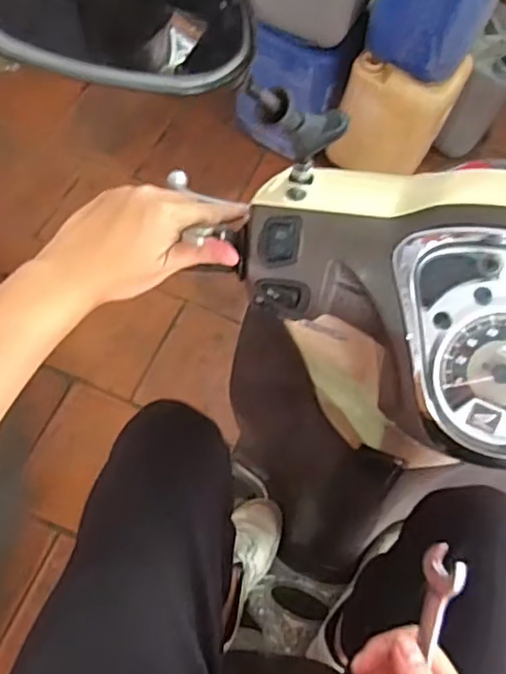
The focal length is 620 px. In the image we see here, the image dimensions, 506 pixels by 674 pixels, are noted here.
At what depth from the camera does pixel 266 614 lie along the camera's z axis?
3.321 ft

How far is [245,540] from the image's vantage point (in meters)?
0.982

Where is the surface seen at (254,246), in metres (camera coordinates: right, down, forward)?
(0.001, -0.065, 0.445)

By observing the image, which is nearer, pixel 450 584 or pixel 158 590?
pixel 450 584

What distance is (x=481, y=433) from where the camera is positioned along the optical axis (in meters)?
0.439

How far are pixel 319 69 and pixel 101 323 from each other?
83.8 cm

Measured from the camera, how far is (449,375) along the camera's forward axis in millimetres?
449

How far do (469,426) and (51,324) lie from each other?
0.952 feet

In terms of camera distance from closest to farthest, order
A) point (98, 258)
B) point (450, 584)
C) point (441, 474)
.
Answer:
point (450, 584) → point (98, 258) → point (441, 474)

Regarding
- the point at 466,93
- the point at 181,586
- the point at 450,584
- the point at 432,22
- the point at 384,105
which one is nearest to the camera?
the point at 450,584

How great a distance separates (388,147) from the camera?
5.091 ft

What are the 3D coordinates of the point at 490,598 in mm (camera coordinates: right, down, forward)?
(196, 214, 526)

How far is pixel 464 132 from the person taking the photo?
1785 millimetres

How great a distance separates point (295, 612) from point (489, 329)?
2.412 ft

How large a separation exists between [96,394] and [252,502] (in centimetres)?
56.3

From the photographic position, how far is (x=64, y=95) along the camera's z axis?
5.996 ft

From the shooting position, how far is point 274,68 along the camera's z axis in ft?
4.933

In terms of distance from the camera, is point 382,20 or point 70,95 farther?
point 70,95

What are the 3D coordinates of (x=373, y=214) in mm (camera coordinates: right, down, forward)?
(86, -87, 436)

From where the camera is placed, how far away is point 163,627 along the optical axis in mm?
481

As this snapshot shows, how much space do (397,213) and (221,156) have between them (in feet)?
4.621

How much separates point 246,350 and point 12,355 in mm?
487
